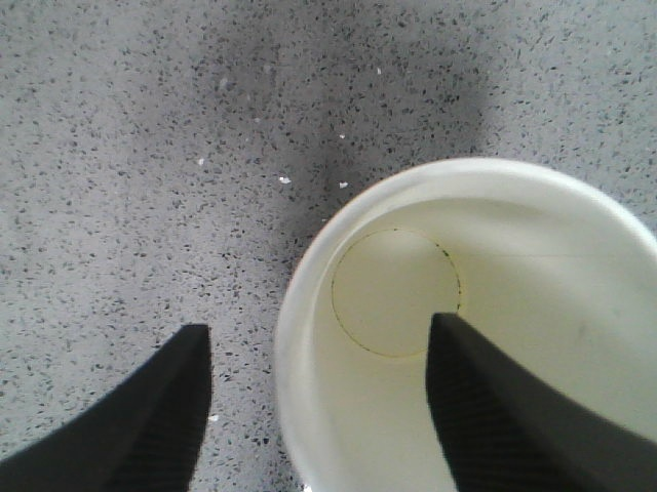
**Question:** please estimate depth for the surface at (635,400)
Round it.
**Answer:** 12 cm

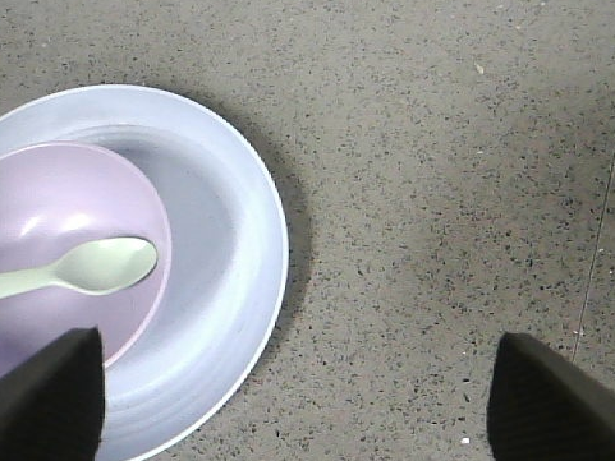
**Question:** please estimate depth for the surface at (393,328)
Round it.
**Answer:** 36 cm

